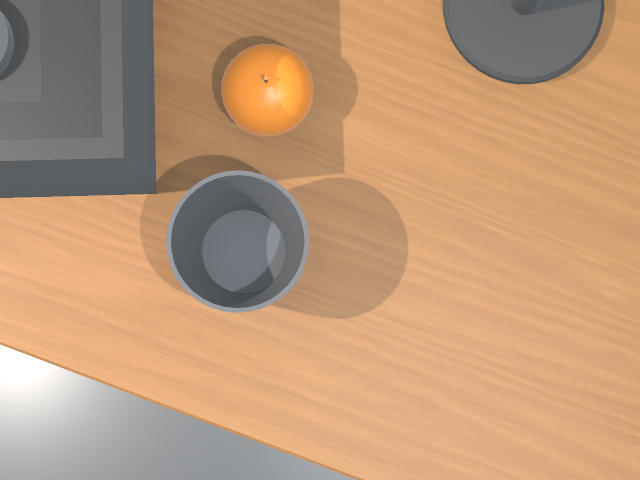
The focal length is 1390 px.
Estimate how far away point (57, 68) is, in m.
0.98
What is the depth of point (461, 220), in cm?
97.5
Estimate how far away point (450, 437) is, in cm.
96.2
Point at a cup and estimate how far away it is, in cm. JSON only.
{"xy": [237, 241], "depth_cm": 96.9}
